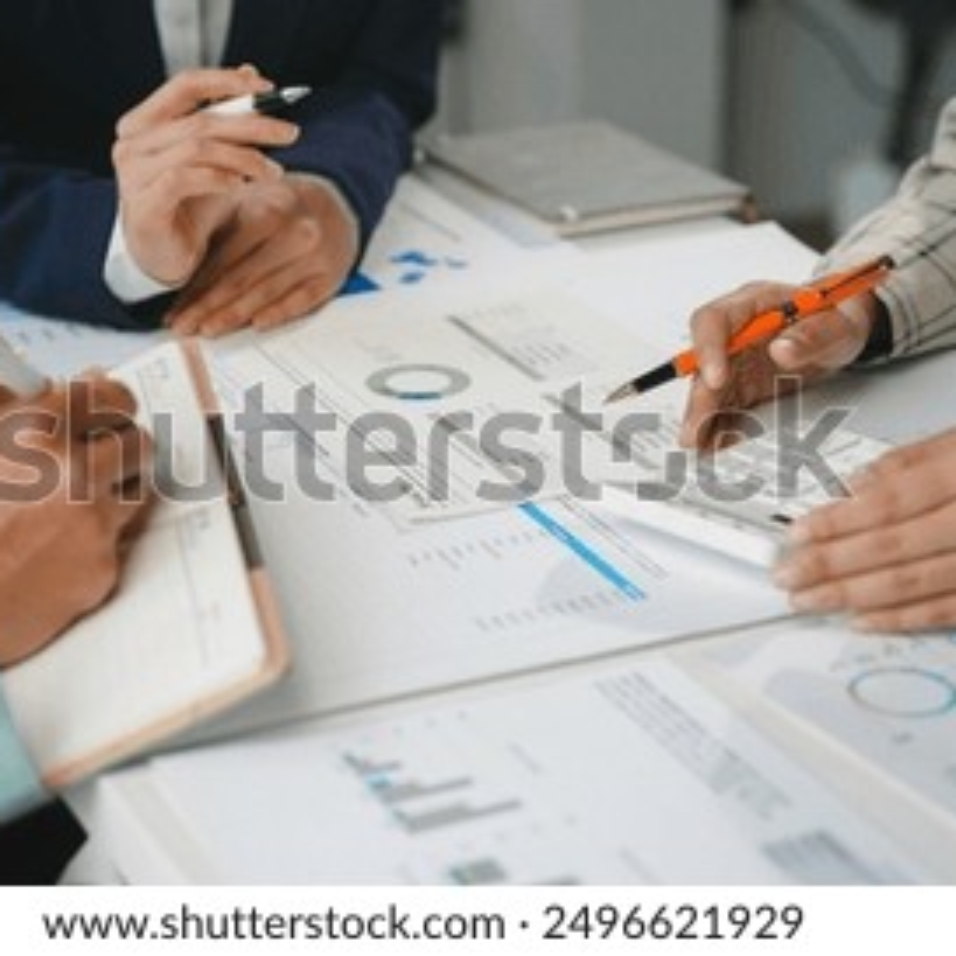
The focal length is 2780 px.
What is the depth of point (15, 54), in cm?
136.7
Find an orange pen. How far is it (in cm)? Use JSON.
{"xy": [768, 323], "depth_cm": 113.4}
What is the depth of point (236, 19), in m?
1.376
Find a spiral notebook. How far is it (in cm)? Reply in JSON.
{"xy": [590, 176], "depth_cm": 144.9}
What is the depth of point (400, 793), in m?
0.889
